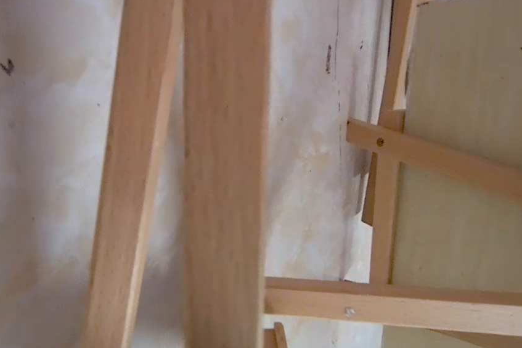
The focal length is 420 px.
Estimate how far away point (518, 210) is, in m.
0.296
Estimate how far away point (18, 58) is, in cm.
13.3
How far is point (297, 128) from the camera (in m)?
0.306
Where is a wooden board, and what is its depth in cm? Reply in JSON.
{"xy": [116, 278], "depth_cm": 11.6}
